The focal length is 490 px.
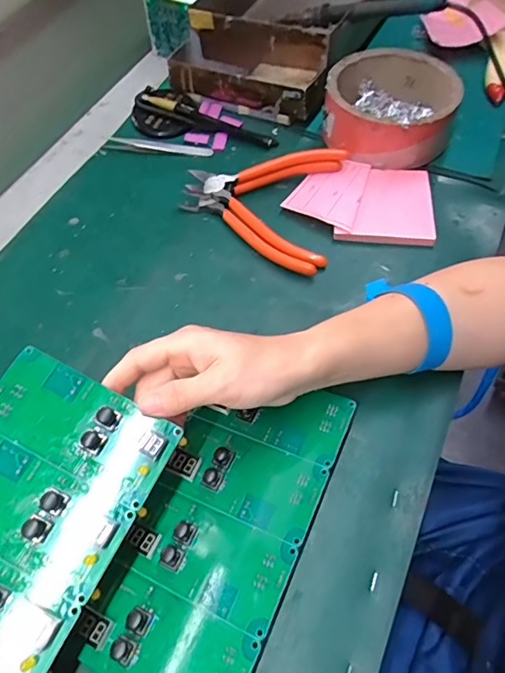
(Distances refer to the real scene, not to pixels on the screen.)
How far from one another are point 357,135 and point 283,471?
30.9 centimetres

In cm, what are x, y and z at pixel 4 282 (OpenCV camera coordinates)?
(-20.7, -4.5, 40.6)

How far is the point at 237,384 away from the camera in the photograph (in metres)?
0.265

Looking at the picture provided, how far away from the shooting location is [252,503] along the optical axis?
297mm

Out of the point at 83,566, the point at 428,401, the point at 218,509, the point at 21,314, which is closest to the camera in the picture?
the point at 83,566

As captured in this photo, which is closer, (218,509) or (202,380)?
(202,380)

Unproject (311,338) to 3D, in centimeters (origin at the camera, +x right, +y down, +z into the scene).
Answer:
(3.5, 0.1, 28.6)

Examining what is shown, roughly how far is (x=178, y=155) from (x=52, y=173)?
124mm

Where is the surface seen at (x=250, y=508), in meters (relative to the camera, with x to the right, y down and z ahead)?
(-0.001, 0.105, 0.295)

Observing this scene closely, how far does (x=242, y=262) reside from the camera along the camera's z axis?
41.5 centimetres

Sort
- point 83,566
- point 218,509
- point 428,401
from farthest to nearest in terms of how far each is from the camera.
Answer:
1. point 428,401
2. point 218,509
3. point 83,566

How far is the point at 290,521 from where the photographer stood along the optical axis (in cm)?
28.7

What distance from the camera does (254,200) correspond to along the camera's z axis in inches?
17.84

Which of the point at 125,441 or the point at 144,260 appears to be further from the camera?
the point at 144,260

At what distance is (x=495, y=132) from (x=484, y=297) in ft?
0.900

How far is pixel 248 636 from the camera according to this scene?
0.840ft

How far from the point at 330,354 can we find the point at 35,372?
0.171 meters

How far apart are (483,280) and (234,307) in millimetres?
181

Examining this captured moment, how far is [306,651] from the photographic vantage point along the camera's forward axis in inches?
10.61

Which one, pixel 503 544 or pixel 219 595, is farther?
pixel 503 544

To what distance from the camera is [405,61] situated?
0.479 metres

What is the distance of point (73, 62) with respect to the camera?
0.564m

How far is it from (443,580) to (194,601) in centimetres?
24.5
